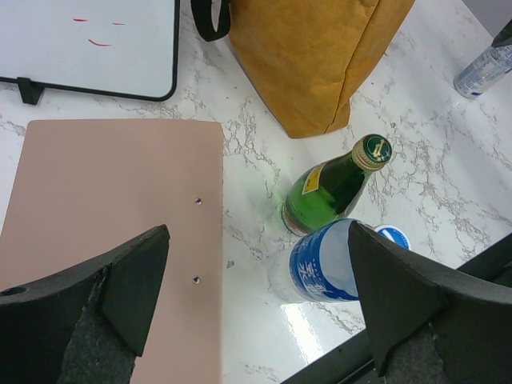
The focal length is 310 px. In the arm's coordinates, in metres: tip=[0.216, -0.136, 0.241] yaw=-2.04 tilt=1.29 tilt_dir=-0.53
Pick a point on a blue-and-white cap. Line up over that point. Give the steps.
Blue-and-white cap: pixel (401, 236)
Where the gripper would land: (222, 284)
Gap right in the picture ≈ 0.096 m
Gap up in the picture ≈ 0.009 m
Picture right, in the arm's axes = (cos(yaw), sin(yaw)) = (cos(-2.04), sin(-2.04)) = (-0.452, -0.892)
Picture up, in the arm's axes = (-sin(yaw), cos(yaw)) = (0.892, -0.452)
Move = gap right * picture right + gap up * picture up = 0.096 * (-0.452, -0.892) + 0.009 * (0.892, -0.452) = (-0.035, -0.090) m
New position = tip + move = (0.216, -0.136) + (-0.035, -0.090) = (0.181, -0.226) m
Distance to move = sqrt((-0.035)^2 + (-0.090)^2) = 0.097 m
Already lined up (within 0.02 m)? 0.097 >= 0.02, so no
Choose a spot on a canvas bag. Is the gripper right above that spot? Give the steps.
Canvas bag: pixel (306, 52)
Where the gripper would land: (222, 284)
Gap right in the picture ≈ 0.071 m
Gap up in the picture ≈ 0.230 m
Picture right, in the arm's axes = (cos(yaw), sin(yaw)) = (cos(-2.04), sin(-2.04)) = (-0.452, -0.892)
Picture up, in the arm's axes = (-sin(yaw), cos(yaw)) = (0.892, -0.452)
Move = gap right * picture right + gap up * picture up = 0.071 * (-0.452, -0.892) + 0.230 * (0.892, -0.452) = (0.173, -0.167) m
New position = tip + move = (0.216, -0.136) + (0.173, -0.167) = (0.389, -0.303) m
Distance to move = sqrt(0.173^2 + (-0.167)^2) = 0.240 m
Lined up (within 0.02 m)? 0.240 >= 0.02, so no
